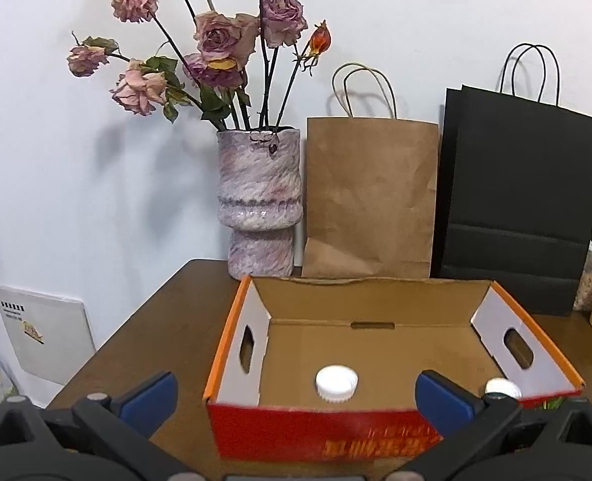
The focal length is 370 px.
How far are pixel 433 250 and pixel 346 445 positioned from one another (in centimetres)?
39.1

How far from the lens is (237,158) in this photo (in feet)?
1.70

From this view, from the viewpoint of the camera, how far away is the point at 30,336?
911mm

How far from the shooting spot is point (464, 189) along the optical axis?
1.606 ft

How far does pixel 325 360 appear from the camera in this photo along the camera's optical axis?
16.13 inches

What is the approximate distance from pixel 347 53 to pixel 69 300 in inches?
33.45

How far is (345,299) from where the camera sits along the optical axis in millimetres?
468

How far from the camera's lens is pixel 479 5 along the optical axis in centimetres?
48.3

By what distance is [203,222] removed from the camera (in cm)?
70.0

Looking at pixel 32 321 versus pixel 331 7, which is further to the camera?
pixel 32 321

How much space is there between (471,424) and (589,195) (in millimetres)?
559

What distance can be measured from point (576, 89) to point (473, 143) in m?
0.29

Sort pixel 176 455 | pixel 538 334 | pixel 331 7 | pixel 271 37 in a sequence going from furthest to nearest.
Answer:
pixel 331 7, pixel 271 37, pixel 538 334, pixel 176 455

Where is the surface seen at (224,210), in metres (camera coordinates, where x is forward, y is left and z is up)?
(0.557, 0.108, 0.046)

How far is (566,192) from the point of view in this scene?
452mm

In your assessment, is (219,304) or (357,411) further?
(219,304)

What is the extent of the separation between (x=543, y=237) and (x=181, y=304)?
21.86 inches

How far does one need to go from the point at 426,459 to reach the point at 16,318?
1.23 m

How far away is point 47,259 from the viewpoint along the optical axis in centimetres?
80.9

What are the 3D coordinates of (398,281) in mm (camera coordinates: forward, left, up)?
(456, -128, -50)

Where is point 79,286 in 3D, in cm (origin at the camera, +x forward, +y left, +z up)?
(81.3, 53.7, -10.0)

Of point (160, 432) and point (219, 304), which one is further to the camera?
point (219, 304)

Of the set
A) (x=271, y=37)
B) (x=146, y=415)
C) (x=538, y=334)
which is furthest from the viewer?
(x=271, y=37)
